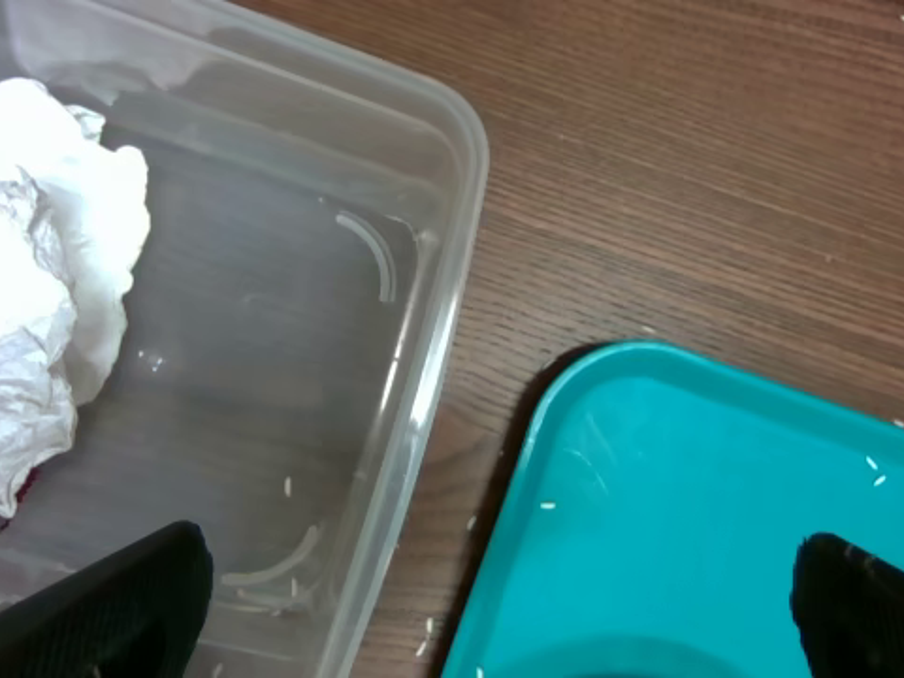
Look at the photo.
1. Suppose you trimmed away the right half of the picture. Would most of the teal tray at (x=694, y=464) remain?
no
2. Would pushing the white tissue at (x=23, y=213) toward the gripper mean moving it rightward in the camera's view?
yes
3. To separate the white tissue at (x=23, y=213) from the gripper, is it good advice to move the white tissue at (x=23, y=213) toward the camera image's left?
yes
